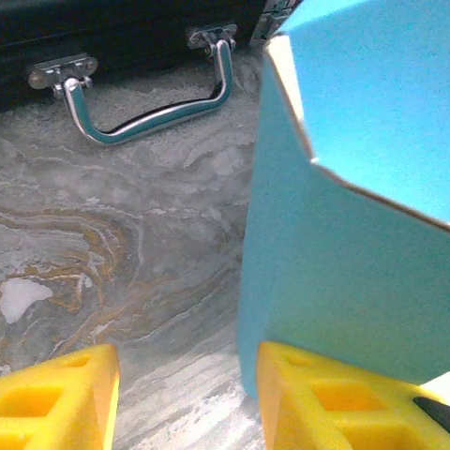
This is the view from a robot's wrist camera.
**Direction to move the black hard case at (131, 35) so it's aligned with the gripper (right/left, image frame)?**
right

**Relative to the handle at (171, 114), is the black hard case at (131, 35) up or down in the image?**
up

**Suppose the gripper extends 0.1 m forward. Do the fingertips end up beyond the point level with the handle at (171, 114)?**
No

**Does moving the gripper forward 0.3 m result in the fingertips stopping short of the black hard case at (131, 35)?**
No

